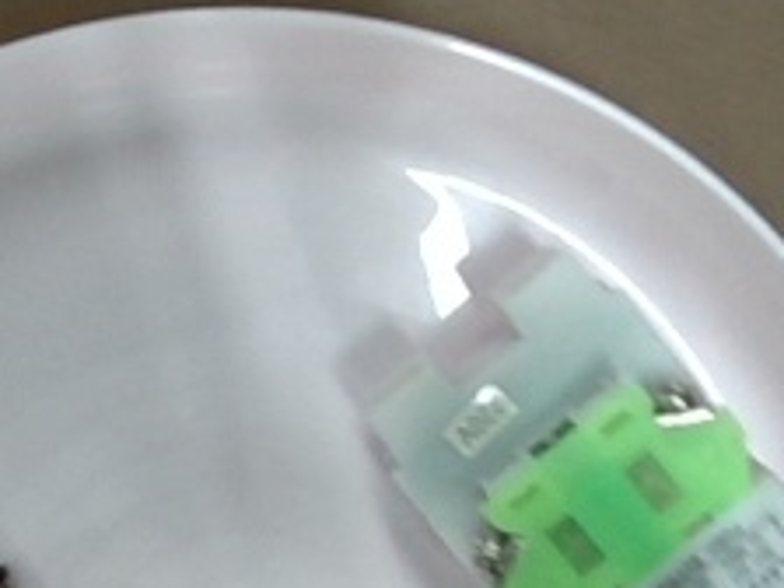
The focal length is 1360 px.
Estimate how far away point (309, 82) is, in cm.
16.7
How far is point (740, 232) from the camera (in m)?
0.167
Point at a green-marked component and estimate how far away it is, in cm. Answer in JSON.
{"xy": [628, 484], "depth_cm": 16.0}
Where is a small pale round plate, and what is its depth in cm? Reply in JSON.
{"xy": [36, 320], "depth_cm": 17.9}
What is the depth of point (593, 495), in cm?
16.0
